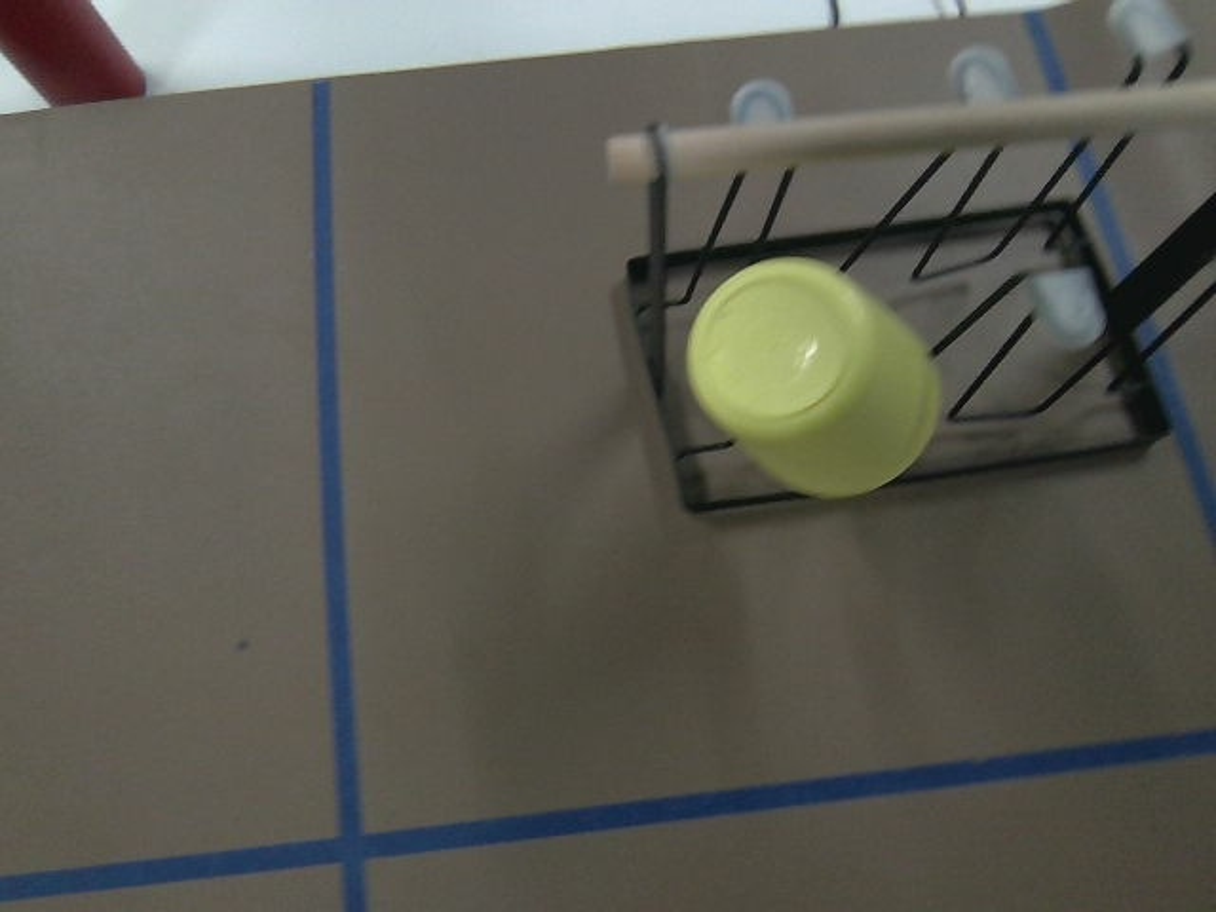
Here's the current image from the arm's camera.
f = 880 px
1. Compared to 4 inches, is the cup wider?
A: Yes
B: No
B
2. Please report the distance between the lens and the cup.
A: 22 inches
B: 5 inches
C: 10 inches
C
